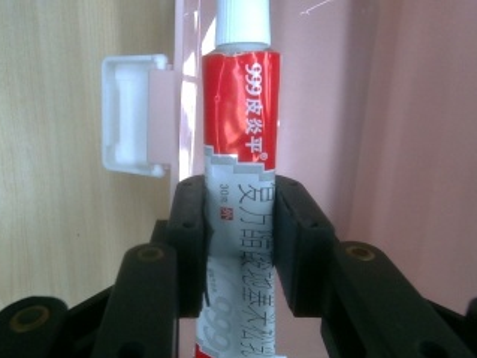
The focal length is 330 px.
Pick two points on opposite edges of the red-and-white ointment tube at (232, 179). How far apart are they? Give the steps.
Physical size ≈ 1.9 cm
Edges: (205, 179), (274, 180)
Apparent size = √((274 − 205)² + (180 − 179)²) = 69 px
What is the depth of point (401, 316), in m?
0.051
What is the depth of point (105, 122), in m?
0.135
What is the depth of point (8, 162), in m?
0.232
